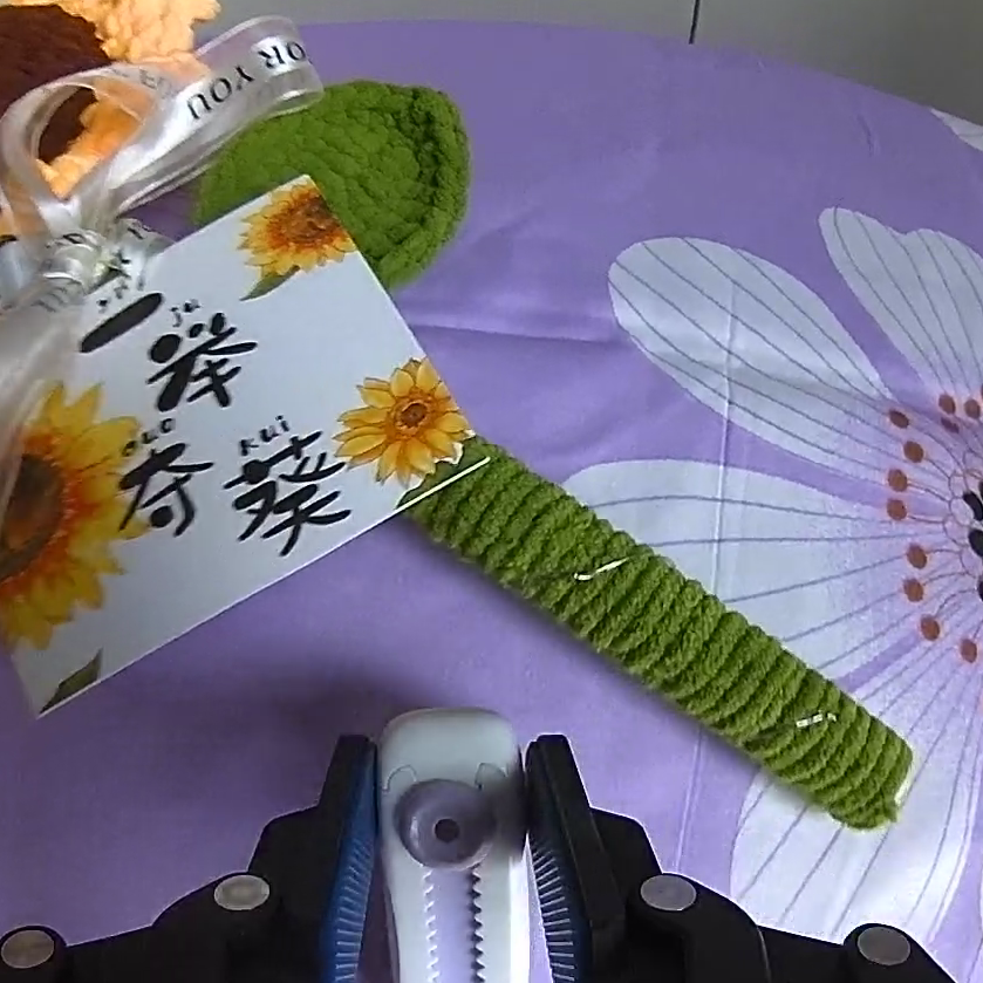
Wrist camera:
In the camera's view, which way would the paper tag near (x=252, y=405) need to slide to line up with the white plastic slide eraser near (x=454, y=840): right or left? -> right
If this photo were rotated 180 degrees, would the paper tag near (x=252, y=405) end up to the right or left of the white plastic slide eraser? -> right
